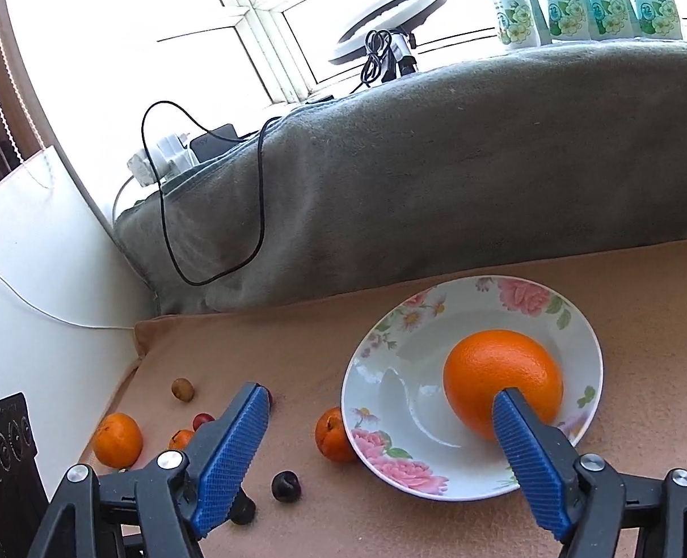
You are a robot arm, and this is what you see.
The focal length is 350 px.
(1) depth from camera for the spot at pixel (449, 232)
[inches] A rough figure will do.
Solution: approx. 11 in
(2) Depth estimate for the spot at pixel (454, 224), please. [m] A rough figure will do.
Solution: approx. 0.28 m
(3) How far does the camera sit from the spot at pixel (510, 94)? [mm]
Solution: approx. 195 mm
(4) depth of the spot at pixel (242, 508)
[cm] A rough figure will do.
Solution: approx. 22 cm
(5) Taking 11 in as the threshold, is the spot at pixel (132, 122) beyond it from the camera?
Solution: yes
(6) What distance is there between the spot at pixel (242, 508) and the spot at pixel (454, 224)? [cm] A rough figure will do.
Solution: approx. 28 cm
